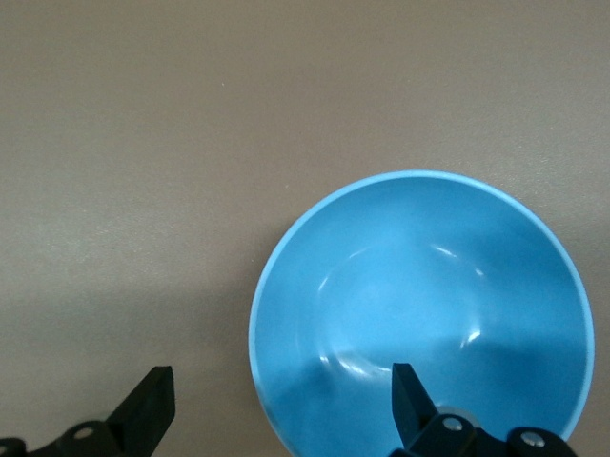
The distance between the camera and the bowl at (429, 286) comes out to 19.0 centimetres.
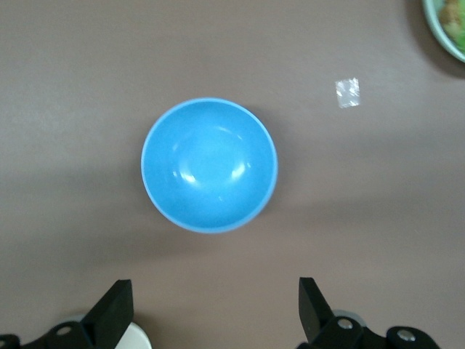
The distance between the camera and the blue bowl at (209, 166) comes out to 32.9 centimetres.
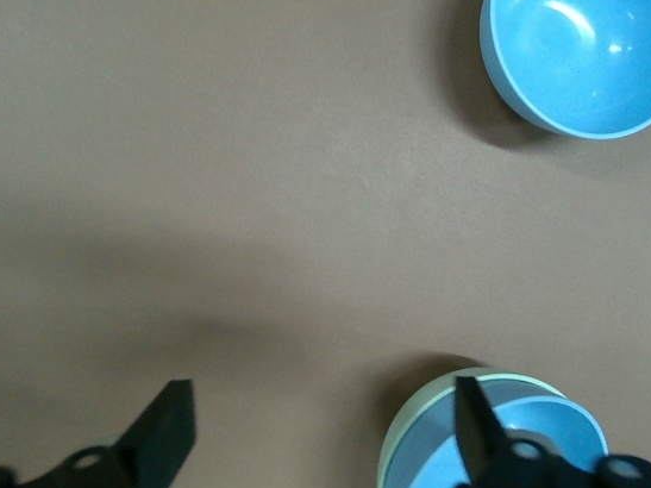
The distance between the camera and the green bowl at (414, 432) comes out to 24.2 centimetres.
